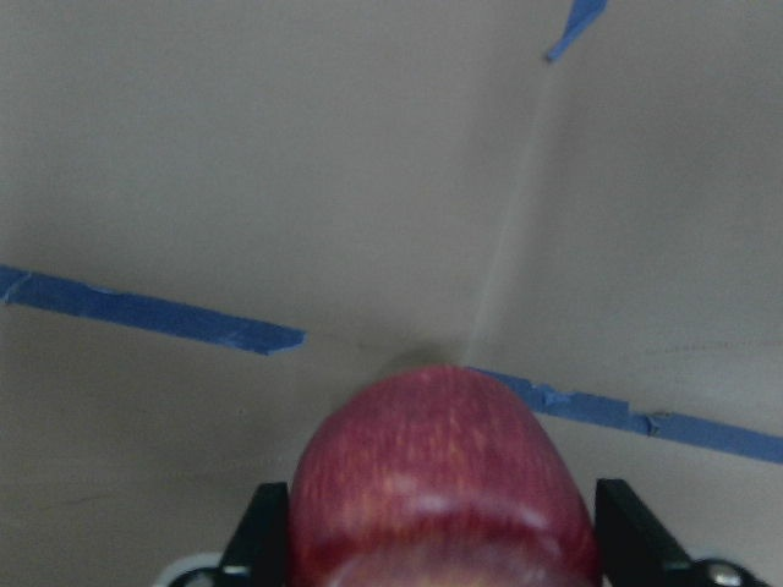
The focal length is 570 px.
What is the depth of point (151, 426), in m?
0.171
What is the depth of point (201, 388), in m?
0.171
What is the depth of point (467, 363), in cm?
18.0
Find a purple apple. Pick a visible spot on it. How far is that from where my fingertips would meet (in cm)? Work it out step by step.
Where the fingertips would meet: at (438, 499), depth ~ 16.0 cm
Purple apple: at (433, 482), depth ~ 12.9 cm
Ahead = object depth - fingertip depth = 12.9 - 16.0 = -3.1 cm
Right of the fingertips ~ -0.4 cm
Down from the fingertips ~ -1.5 cm
Total distance = sqrt(ahead**2 + right**2 + down**2) = sqrt((-3.1)**2 + (-0.4)**2 + (-1.5)**2) = 3.5 cm
